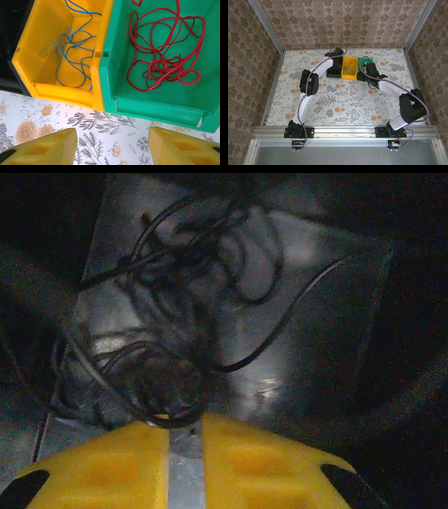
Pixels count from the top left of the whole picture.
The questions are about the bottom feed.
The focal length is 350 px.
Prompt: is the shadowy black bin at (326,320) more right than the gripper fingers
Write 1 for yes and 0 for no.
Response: 1

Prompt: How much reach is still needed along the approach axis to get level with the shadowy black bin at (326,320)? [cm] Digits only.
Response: 3.2

